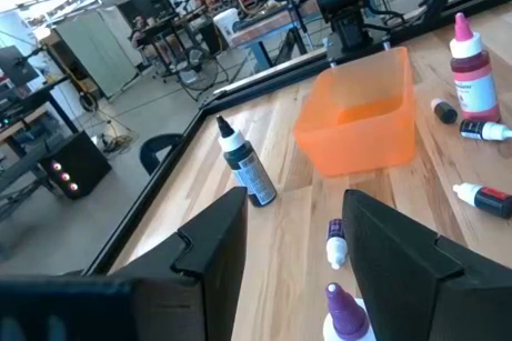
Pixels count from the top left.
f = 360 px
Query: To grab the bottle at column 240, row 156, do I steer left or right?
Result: Left
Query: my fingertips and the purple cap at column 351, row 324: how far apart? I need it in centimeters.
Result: 6.7 cm
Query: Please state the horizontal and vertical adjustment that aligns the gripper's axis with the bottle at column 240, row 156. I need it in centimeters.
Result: Left by 4.3 cm, down by 9.6 cm
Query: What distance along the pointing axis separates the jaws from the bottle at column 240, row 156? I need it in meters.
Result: 0.281 m
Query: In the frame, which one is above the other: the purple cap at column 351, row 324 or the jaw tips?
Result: The jaw tips
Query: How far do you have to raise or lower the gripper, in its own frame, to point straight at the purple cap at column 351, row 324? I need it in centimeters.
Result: Down by 6.1 cm
